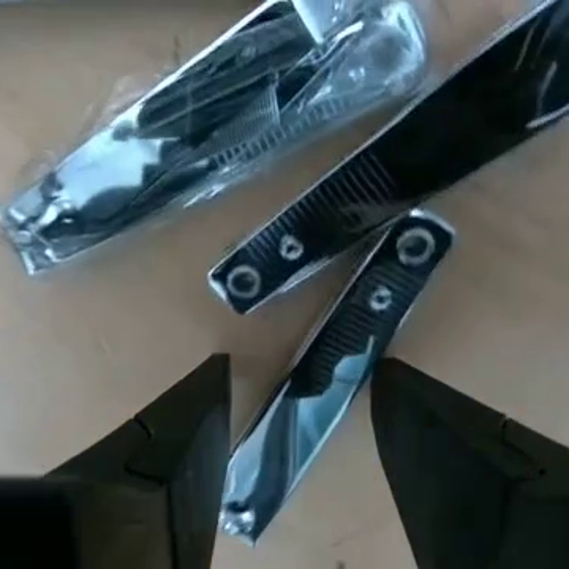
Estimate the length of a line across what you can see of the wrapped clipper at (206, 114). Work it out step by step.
True size ≈ 2.0 cm
Edge pixels: (182, 66), (239, 181)
Size in the image = √((239 − 182)² + (181 − 66)²) = 128 px
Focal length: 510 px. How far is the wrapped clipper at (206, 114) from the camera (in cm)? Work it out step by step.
Depth = focal length × true size ÷ size in the image = 510 × 2.0 ÷ 128 = 8.0 cm
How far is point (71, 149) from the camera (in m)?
0.092
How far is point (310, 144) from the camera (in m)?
0.087
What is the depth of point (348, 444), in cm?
11.2
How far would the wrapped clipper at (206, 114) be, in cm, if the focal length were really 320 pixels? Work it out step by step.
Depth = focal length × true size ÷ size in the image = 320 × 2.0 ÷ 128 = 5.0 cm
